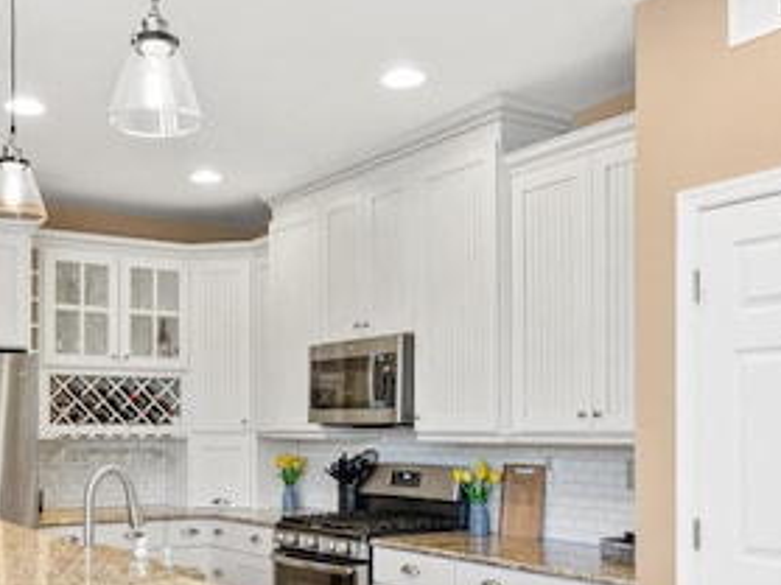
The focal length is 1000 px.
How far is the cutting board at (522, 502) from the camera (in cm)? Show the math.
Opposite edges: (524, 463), (520, 540)
Real size: about 34.3 cm
Size in the image = sqrt((524 - 520)^2 + (540 - 463)^2) = 77 px
Depth = focal length * real size / size in the image = 1000 * 34.3 / 77 = 445.5 cm
